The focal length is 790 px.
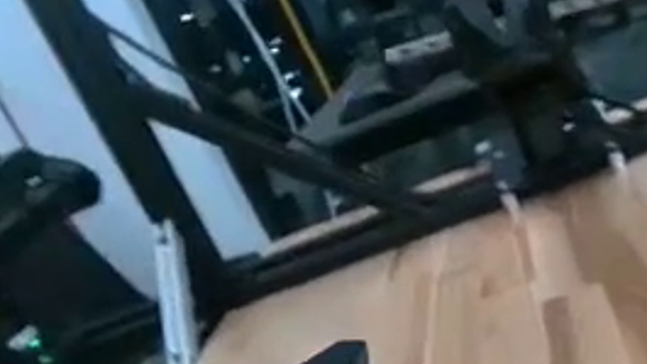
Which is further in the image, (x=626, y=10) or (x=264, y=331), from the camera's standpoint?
(x=264, y=331)

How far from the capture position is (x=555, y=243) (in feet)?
2.027

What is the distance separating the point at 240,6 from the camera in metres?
3.039

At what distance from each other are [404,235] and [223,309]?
0.197m

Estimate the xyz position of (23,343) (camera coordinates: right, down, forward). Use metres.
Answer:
(-0.299, 0.167, 0.881)

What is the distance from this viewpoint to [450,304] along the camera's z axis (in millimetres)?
601

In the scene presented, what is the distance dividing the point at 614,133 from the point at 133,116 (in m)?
0.445

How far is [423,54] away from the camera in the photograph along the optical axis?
58.8 centimetres

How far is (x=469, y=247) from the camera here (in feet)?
2.265

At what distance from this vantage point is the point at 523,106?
72.8 centimetres

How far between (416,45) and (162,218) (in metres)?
0.335

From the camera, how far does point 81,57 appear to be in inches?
30.09

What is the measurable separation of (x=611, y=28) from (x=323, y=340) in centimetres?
33.2

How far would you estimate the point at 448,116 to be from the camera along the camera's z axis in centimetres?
121.3

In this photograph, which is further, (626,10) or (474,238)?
(474,238)

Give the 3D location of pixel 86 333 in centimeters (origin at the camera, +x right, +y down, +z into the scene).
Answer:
(-23.0, 15.3, 84.9)

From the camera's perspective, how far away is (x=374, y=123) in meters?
1.244

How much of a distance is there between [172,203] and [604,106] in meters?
0.428

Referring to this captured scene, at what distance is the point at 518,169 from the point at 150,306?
0.389m

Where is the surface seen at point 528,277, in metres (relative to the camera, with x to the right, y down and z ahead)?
(0.155, 0.072, 0.584)
